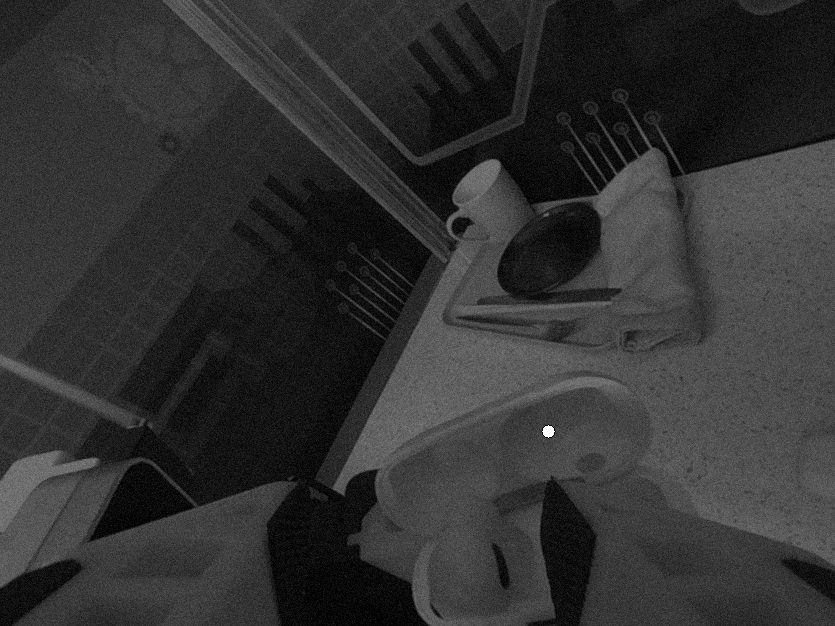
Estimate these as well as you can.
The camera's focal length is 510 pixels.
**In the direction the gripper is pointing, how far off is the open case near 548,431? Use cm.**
1.4

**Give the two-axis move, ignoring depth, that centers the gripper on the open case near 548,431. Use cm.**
2.5 right / 0.6 up

